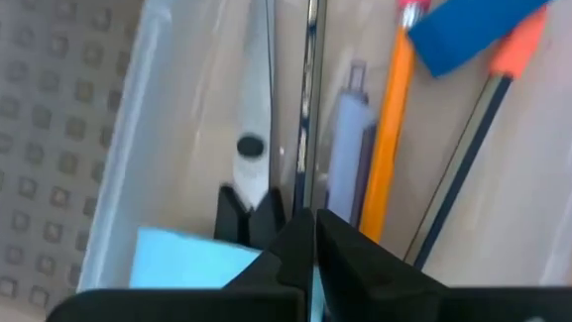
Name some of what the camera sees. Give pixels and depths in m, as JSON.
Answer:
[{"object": "silvery pen", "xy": [346, 145], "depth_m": 0.110}, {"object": "blue eraser", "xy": [482, 23], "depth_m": 0.097}, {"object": "scissors", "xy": [254, 136], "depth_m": 0.124}, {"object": "dark pencil", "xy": [462, 175], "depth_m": 0.110}, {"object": "orange pencil", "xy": [391, 116], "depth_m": 0.110}]

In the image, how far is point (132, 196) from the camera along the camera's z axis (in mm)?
133

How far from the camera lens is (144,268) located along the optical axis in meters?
0.12

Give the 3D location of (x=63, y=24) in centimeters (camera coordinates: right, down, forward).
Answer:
(-9.8, -6.1, 14.2)

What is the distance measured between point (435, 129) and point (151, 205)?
117mm

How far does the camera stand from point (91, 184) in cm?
14.0

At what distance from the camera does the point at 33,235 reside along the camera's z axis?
147mm

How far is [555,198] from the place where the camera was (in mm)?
109

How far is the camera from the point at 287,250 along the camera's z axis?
7.4cm

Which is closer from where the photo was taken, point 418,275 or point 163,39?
point 418,275

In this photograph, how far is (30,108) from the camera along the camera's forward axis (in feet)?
0.48

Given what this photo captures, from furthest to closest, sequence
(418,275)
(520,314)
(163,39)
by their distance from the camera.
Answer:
(163,39)
(418,275)
(520,314)

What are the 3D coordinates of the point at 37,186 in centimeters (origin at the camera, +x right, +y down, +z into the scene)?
(-11.5, 1.2, 14.6)

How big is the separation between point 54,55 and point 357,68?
0.436 feet

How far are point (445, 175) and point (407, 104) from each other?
2.9 centimetres

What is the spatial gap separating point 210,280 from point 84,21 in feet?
0.40

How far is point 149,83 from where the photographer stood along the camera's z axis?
13.1cm

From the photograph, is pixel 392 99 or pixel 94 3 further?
pixel 94 3
